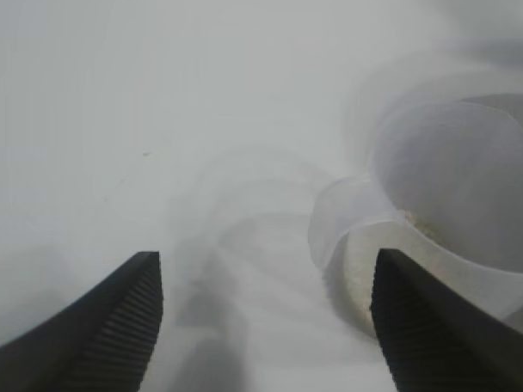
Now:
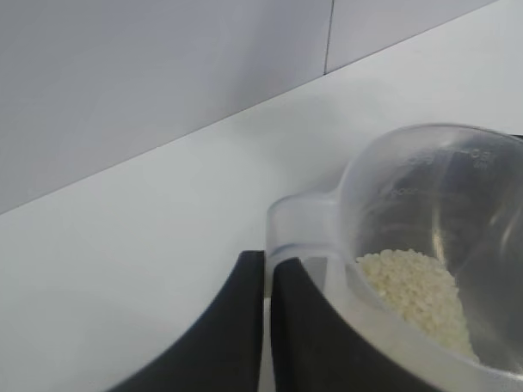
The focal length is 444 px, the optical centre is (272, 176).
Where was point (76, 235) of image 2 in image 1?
[219, 4]
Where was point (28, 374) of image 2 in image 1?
[145, 88]
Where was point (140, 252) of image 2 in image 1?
[280, 36]
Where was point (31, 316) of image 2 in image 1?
[160, 48]
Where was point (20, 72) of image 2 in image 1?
out of view
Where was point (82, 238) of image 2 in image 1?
[224, 8]
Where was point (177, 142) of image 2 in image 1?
out of view
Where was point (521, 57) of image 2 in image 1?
out of view
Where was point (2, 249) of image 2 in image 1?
out of view
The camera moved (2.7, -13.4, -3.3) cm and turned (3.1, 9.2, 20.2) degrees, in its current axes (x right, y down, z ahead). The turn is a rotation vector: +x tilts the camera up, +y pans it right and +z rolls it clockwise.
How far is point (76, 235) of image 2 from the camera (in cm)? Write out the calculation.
Same point in image 1: (219, 4)
Lens distortion: small
Without the rotation = (219, 4) rotated by (-3.1, -9.2, -20.2) degrees = (93, 66)
Disparity in y = 66 - 235 = -169 px
Pixels from centre = 66 - 176 = -110 px
Depth = (focal length * move down - pixels from centre * move ahead) / disparity = (444 * (-13.4) - (-110) * (-3.3)) / (-169) = (-5949.6 - 363) / (-169) = -6312.6 / (-169) = 37.4 cm
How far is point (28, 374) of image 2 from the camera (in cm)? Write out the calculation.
Same point in image 1: (145, 88)
Lens distortion: small
Without the rotation = (145, 88) rotated by (-3.1, -9.2, -20.2) degrees = (46, 172)
Disparity in y = 172 - 374 = -202 px
Pixels from centre = 172 - 176 = -4 px
Depth = (focal length * move down - pixels from centre * move ahead) / disparity = (444 * (-13.4) - (-4) * (-3.3)) / (-202) = (-5949.6 - 13.2) / (-202) = -5962.8 / (-202) = 29.5 cm
